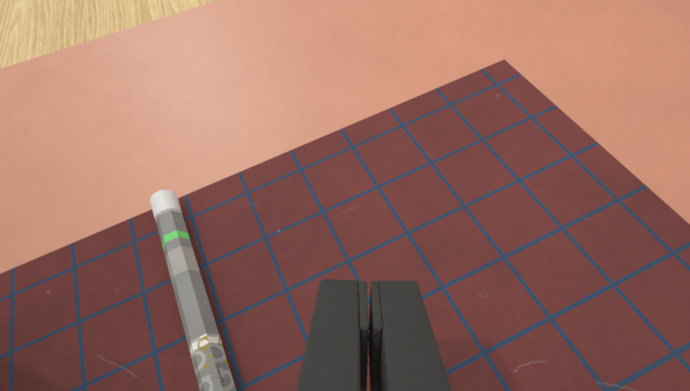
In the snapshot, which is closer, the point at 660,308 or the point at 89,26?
the point at 660,308

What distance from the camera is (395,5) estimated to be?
0.248 m

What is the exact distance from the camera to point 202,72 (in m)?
0.236

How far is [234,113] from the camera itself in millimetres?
215

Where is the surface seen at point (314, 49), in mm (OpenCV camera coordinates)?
(-16, -76, 235)

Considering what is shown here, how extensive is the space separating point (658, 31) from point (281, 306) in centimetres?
21.0

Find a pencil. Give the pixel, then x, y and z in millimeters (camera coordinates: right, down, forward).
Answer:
(191, 296), at (-51, 34, 151)

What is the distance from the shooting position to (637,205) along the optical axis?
6.28 inches

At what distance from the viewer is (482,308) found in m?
0.146

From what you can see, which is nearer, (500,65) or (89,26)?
(500,65)

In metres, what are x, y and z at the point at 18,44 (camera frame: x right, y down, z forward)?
(-1.140, -0.526, 1.571)

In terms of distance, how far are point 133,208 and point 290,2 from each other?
15.0cm

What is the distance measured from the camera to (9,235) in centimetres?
18.9

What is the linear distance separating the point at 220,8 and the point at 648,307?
0.847 feet

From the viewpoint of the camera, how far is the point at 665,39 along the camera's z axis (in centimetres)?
20.5

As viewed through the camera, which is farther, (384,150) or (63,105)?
(63,105)

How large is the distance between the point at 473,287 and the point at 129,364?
11.8 centimetres

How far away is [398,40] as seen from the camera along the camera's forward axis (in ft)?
0.756
